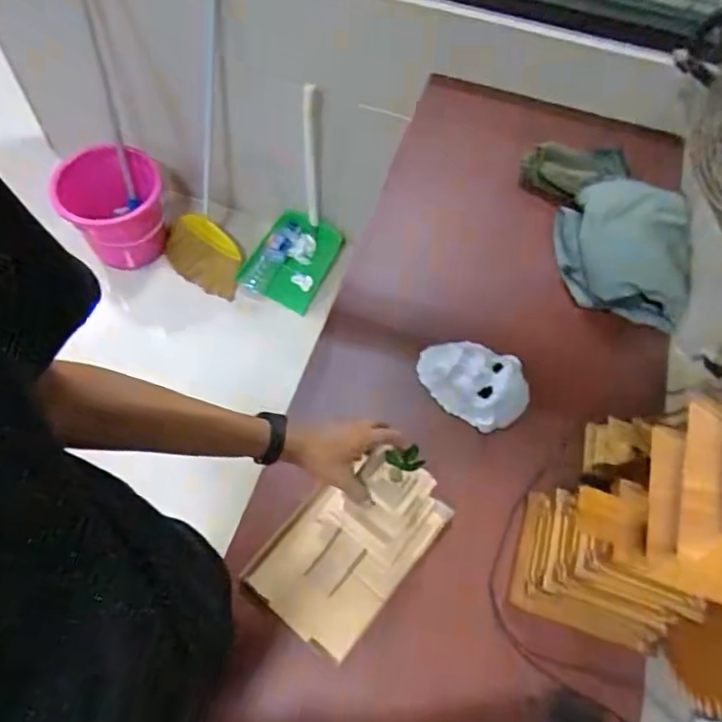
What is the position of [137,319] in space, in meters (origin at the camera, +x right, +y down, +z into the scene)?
(-0.759, -0.141, 1.920)

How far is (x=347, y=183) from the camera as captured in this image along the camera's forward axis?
1.635m

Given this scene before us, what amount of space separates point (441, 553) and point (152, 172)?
55.89 inches

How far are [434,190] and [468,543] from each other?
2.933ft

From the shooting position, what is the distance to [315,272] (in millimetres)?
1895

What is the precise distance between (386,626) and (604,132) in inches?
42.48

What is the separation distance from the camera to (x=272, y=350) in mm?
1905

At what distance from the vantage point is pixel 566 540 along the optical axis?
774mm

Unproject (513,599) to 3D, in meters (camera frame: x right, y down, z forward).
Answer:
(0.210, 0.329, 0.819)

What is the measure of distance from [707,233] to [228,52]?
1.171m

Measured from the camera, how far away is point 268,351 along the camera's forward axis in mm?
1910

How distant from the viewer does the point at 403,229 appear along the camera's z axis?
5.413 ft

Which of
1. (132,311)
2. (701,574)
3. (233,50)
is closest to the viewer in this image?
(701,574)

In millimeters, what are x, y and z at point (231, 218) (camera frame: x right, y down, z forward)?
(-455, -501, 1981)

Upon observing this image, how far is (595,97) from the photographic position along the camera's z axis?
121.3cm

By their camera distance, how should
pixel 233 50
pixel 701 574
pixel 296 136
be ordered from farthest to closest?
pixel 296 136, pixel 233 50, pixel 701 574

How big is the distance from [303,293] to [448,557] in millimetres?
1053

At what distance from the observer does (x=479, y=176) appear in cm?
133.4

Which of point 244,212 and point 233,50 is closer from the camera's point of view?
point 233,50

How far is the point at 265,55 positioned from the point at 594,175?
0.840 metres

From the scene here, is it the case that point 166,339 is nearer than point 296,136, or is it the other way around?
point 296,136

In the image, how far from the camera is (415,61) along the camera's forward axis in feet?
4.254

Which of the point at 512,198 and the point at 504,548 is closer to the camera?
the point at 504,548
